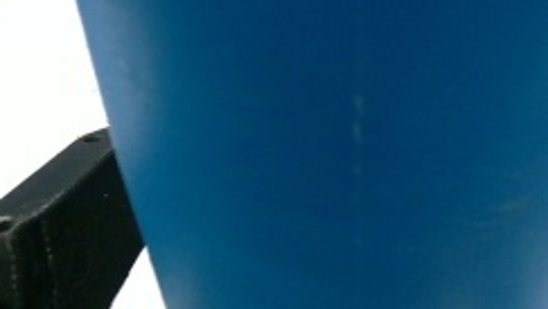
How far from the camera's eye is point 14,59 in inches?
11.45

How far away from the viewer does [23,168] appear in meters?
0.219

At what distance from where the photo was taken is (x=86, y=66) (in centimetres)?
27.9

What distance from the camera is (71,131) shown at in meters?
0.235

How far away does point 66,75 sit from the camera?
0.896ft

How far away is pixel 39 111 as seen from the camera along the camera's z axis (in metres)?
0.250

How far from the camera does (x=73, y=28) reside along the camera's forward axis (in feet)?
1.041

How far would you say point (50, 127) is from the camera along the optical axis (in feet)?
0.785

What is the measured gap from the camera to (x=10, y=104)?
0.257 meters
